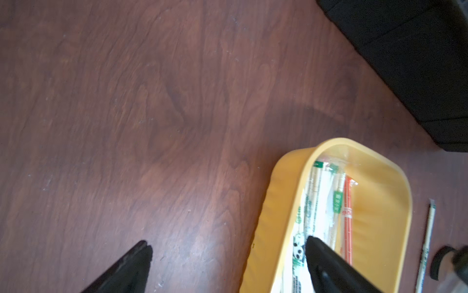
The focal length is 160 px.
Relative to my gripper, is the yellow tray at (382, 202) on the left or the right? Right
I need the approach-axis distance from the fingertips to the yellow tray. Approximately 9.3 centimeters
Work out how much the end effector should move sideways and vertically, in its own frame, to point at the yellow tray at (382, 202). Right: 19.1 centimeters and down: 6.1 centimeters
